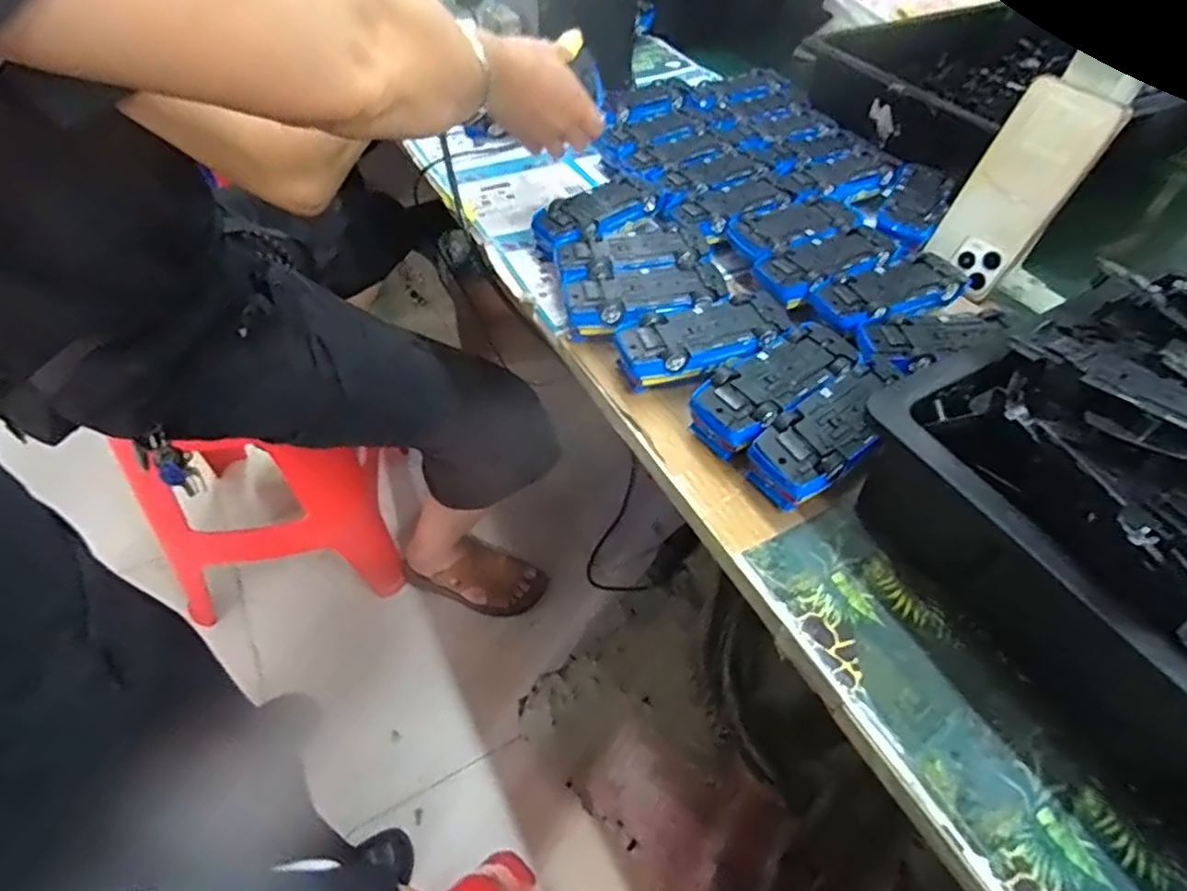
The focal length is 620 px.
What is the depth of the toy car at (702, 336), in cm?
47.7
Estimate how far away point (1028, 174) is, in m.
0.52
